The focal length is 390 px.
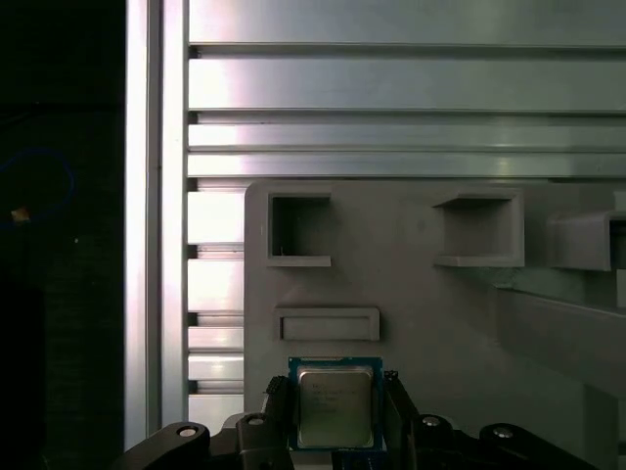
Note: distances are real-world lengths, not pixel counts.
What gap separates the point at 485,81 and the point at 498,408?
194mm

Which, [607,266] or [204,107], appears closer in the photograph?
[607,266]

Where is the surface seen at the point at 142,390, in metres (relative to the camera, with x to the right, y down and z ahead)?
(-0.101, 0.088, 0.226)

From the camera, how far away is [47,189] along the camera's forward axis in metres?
1.071

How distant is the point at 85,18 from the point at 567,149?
50.94 inches

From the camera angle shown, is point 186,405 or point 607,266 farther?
point 186,405

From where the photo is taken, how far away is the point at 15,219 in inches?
41.98

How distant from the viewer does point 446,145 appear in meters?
0.232

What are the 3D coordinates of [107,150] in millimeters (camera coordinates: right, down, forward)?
(-579, -250, 1077)

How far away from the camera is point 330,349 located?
0.721 ft

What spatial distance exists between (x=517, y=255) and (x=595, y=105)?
12.5 cm

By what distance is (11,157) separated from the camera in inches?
42.10

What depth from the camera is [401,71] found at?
23.1 cm

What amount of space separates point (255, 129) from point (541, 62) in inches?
7.02

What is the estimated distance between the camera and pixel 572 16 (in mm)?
233

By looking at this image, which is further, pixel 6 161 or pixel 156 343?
pixel 6 161

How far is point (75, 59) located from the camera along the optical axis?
1.076 m

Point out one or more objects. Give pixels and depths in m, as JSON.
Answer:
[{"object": "cpu", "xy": [335, 403], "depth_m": 0.138}]
